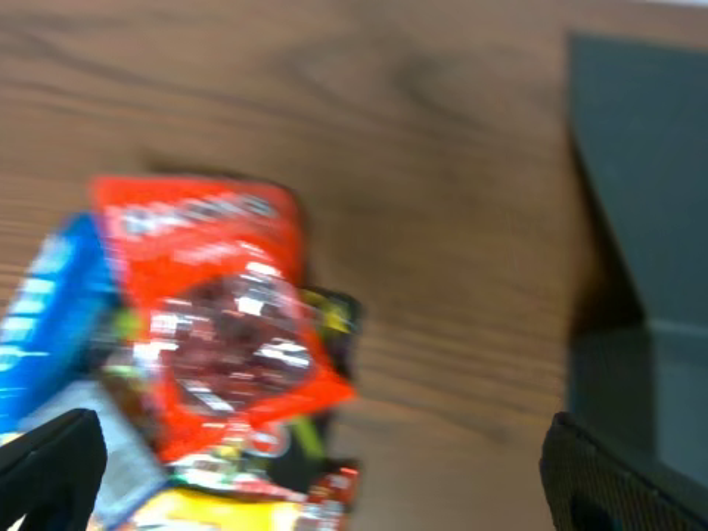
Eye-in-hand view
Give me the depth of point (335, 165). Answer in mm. 341 millimetres
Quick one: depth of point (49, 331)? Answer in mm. 257 millimetres
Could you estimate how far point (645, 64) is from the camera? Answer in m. 0.385 metres
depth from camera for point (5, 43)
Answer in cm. 33.9 centimetres
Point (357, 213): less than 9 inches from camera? no
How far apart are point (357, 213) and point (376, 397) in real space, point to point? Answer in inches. 4.9 inches
